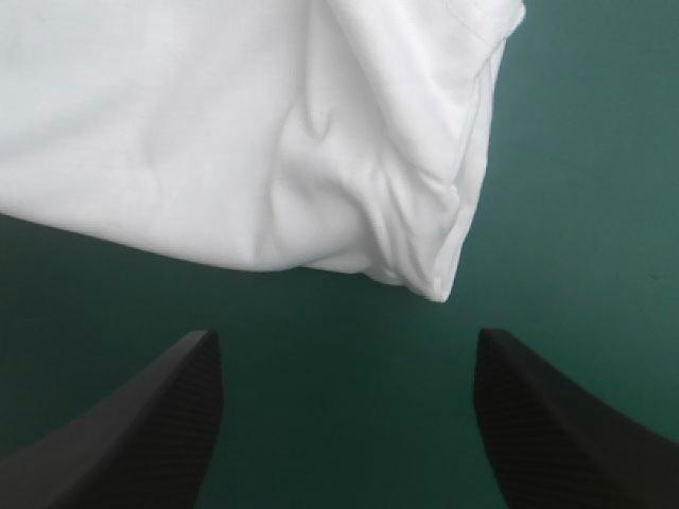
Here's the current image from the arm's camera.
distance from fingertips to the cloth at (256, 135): 10 centimeters
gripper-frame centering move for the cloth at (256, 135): left 3 centimeters, up 4 centimeters
